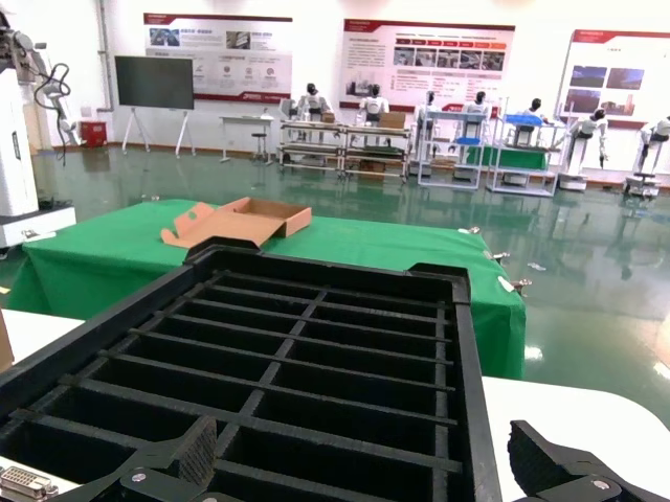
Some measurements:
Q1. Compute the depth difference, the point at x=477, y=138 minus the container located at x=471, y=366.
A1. Estimated 15.3 feet.

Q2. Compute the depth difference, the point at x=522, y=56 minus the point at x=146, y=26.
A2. Estimated -2.7 feet.

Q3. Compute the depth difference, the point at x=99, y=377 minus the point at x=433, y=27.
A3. Estimated -16.4 feet.

